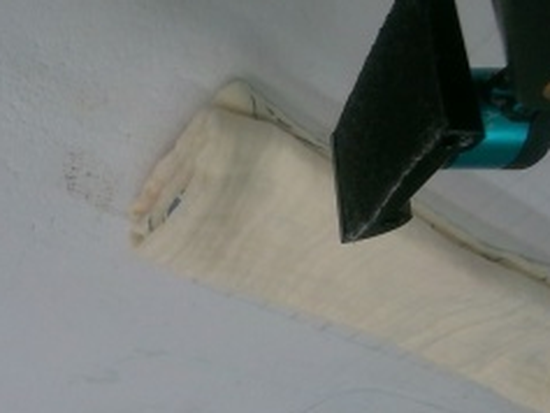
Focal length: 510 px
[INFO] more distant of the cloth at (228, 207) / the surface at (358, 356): The surface at (358, 356).
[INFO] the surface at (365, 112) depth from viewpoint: 9.0 centimeters.
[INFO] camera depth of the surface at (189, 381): 29.9 centimeters.
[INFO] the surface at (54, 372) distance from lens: 28.1 centimeters.
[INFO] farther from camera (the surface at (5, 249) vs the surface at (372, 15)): The surface at (5, 249).
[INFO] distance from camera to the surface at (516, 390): 29.3 centimeters.
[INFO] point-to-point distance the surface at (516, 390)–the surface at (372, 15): 23.3 centimeters.
